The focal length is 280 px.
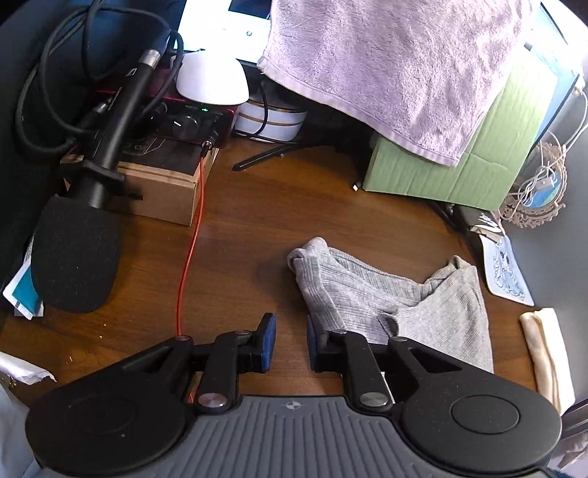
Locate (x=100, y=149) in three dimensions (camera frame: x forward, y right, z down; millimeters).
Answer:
(142, -132, -73)

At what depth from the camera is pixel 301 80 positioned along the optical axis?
258 millimetres

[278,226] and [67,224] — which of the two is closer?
[67,224]

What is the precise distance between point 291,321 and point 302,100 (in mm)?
297

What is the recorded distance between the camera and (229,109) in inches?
7.79

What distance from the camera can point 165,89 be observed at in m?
0.174

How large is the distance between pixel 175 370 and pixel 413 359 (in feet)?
0.251

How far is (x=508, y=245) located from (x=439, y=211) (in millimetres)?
250

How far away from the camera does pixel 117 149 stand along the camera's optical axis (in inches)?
6.02

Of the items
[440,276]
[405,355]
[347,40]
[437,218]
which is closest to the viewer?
[405,355]

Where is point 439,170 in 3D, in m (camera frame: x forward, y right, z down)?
(0.351, 0.216, -0.127)

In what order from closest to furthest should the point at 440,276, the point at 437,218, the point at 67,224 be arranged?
the point at 67,224, the point at 440,276, the point at 437,218

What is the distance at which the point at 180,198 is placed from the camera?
0.662 feet

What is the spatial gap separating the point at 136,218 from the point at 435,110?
1.161 ft

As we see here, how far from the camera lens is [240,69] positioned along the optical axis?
20.2 cm

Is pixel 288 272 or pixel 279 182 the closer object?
pixel 288 272

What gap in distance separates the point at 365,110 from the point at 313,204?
0.134m

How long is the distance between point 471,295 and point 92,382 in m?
0.355

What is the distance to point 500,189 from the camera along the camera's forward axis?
0.381m

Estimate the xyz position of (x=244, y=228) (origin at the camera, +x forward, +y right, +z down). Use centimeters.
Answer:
(25.2, -4.6, -2.6)

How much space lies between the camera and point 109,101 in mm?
166

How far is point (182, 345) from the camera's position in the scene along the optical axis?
0.294ft

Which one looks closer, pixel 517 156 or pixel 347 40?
pixel 347 40
